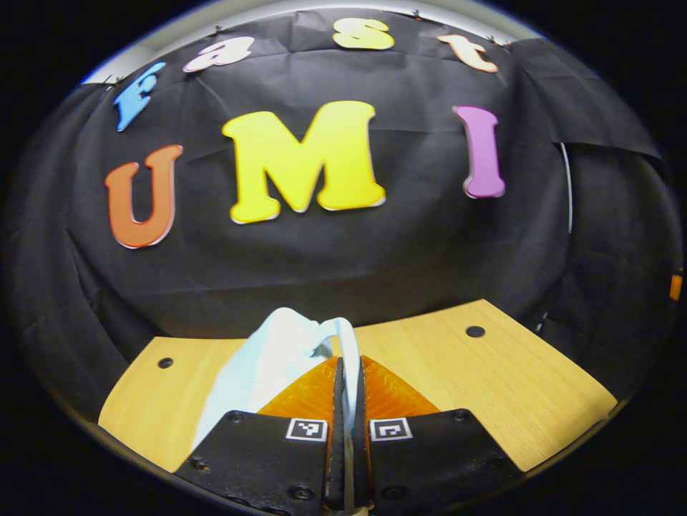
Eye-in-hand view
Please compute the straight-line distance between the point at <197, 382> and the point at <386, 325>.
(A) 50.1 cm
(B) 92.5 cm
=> (A) 50.1 cm
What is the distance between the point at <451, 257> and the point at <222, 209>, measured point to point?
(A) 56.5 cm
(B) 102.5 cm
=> (A) 56.5 cm
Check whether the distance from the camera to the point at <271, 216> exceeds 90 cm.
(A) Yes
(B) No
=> (B) No
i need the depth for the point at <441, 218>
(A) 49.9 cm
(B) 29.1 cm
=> (A) 49.9 cm
